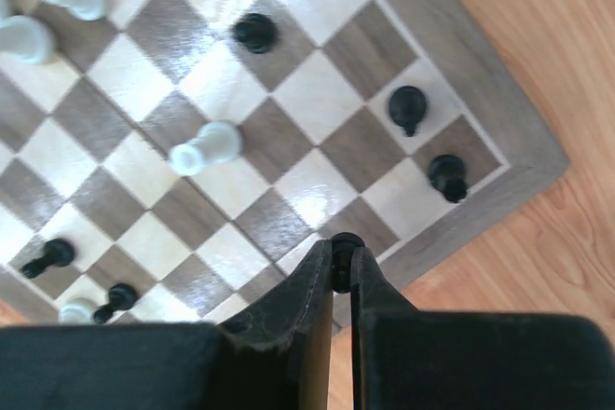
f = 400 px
<question>Compared to 3.1 cm, is the round-headed black pawn at 254,33 wider?</question>
<answer>no</answer>
<question>Could you estimate how far the round-headed black pawn at 254,33 is from the camera?</question>
<answer>about 16.1 cm</answer>
